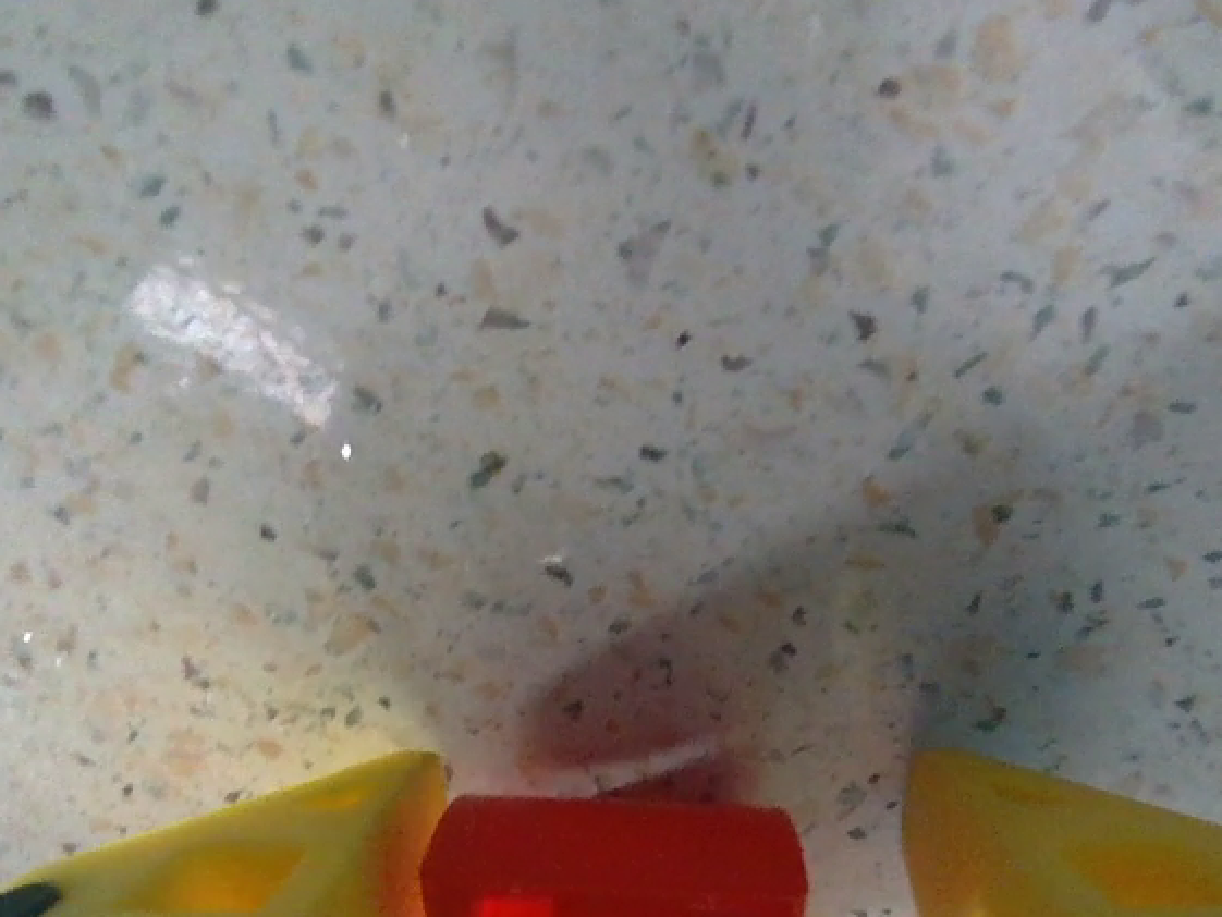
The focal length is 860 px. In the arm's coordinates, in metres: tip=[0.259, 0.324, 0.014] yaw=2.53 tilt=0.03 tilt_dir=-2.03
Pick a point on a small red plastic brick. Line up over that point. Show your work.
Small red plastic brick: pixel (554, 894)
Going straight down, the gripper lands at: (673, 793)
Error right in the picture: about -0.010 m
Error up in the picture: about 0.009 m, ignoring height (the point only appears below the landing spot because of the viewpoint)
Picture right, in the arm's axes = (cos(yaw), sin(yaw)) = (cos(2.53), sin(2.53)) = (-0.819, 0.574)
Picture up, in the arm's axes = (-sin(yaw), cos(yaw)) = (-0.574, -0.819)
Move = error right * picture right + error up * picture up = -0.010 * (-0.819, 0.574) + 0.009 * (-0.574, -0.819) = (0.003, -0.013) m
New position = tip + move = (0.259, 0.324) + (0.003, -0.013) = (0.262, 0.311) m
Length of the move = sqrt(0.003^2 + (-0.013)^2) = 0.013 m
Already lined up (within 0.02 m)? 0.013 < 0.02, so yes
